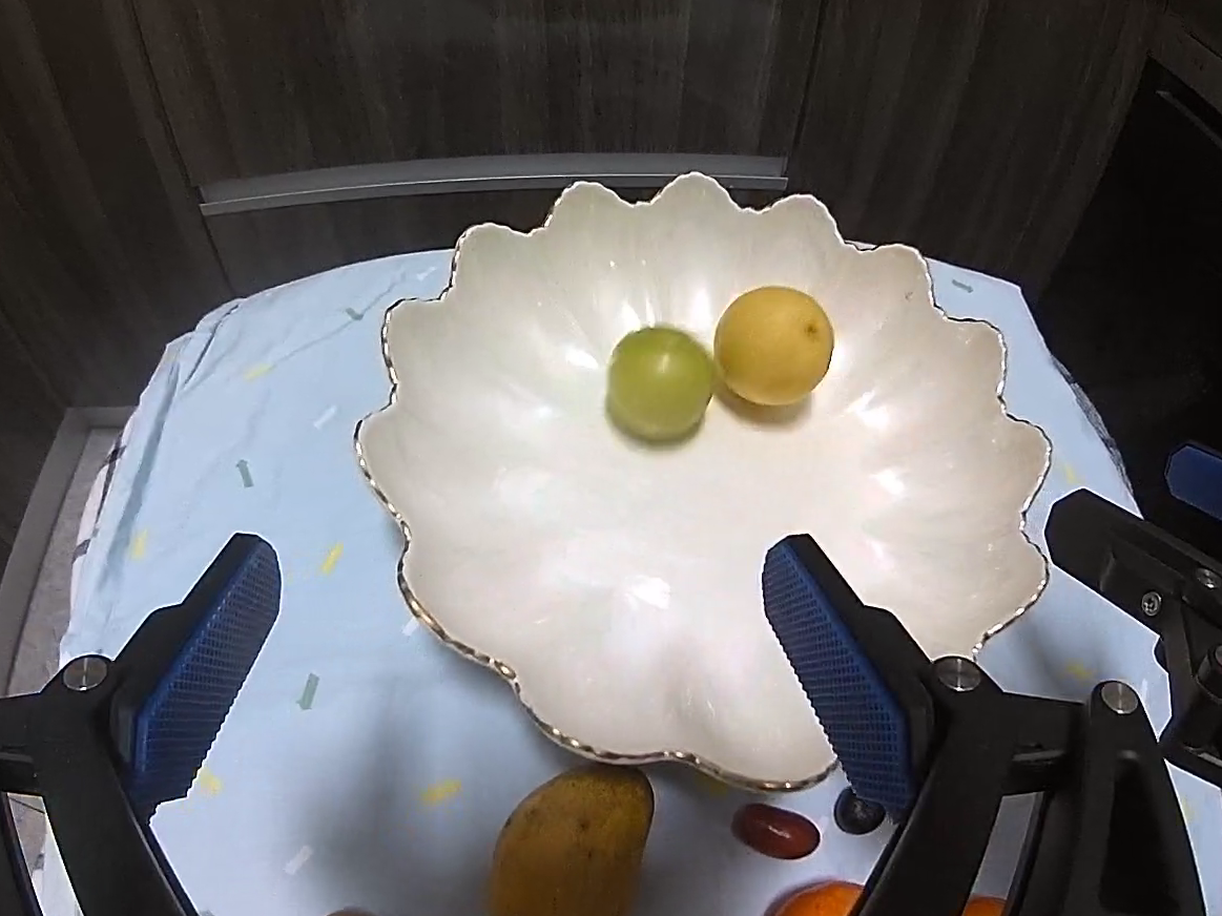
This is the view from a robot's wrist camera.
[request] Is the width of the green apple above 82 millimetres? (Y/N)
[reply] N.
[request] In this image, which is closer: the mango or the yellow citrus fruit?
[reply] The mango.
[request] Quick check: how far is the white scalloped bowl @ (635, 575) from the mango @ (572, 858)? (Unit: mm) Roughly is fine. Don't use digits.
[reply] One hundred twenty-one millimetres.
